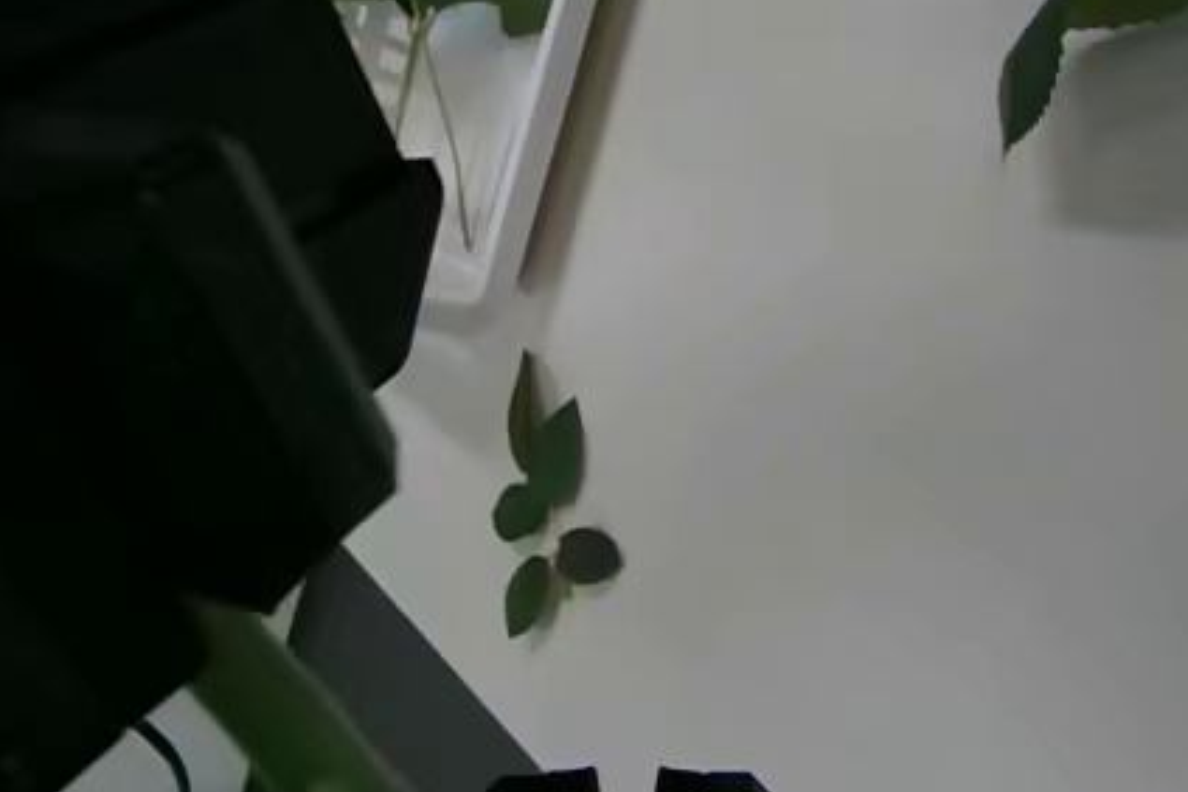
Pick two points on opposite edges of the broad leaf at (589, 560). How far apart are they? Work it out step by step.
Physical span ≈ 2.7 cm
Edge pixels: (589, 529), (589, 585)
Span in pixels = 585 - 529 = 56 px
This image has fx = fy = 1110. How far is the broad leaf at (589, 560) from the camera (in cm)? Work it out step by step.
Distance = focal length * physical span / span in pixels = 1110 * 2.7 / 56 = 53.5 cm
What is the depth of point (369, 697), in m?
2.455
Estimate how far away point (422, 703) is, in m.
2.263
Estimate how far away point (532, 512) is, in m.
0.594
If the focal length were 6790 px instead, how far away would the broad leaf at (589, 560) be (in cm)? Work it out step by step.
Distance = focal length * physical span / span in pixels = 6790 * 2.7 / 56 = 327.4 cm
